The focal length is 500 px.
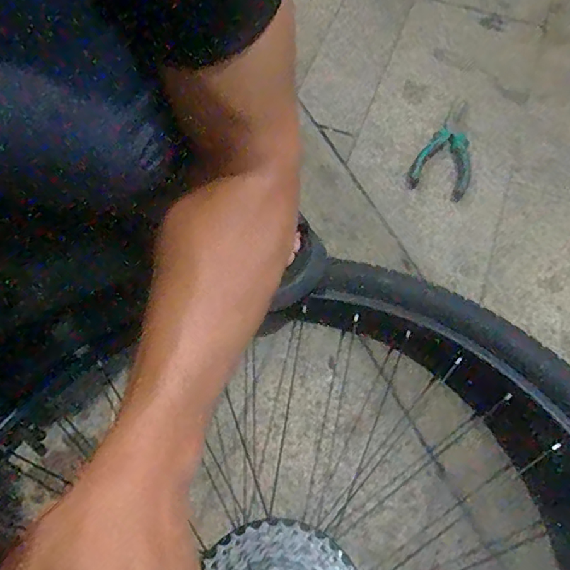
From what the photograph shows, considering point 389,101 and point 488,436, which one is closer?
point 488,436

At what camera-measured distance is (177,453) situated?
0.264m

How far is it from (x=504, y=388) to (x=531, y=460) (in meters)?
0.068

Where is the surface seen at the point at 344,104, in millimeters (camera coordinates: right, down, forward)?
(80, -243, 677)

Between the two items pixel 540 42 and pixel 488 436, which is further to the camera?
pixel 540 42

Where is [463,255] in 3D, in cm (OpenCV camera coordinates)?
(20.8, -3.4, 58.5)

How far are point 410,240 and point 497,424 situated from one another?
224mm

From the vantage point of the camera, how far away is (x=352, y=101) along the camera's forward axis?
0.681 metres

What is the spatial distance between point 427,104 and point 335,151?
14.4 centimetres

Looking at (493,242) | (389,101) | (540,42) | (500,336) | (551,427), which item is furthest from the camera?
(540,42)

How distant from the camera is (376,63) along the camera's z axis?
70.8cm

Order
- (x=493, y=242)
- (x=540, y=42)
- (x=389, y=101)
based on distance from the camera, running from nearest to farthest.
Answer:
(x=493, y=242)
(x=389, y=101)
(x=540, y=42)

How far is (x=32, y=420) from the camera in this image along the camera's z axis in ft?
1.532

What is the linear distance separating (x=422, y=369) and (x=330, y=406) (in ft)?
0.336

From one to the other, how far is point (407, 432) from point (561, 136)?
44.9cm

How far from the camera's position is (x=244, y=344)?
0.298 metres

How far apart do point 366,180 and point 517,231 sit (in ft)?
0.621

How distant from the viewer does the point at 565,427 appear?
438 millimetres

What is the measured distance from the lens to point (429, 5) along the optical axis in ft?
2.472

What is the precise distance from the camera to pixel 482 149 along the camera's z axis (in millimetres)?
636

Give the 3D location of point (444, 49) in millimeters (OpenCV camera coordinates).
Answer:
(228, -335, 715)

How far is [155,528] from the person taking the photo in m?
0.236
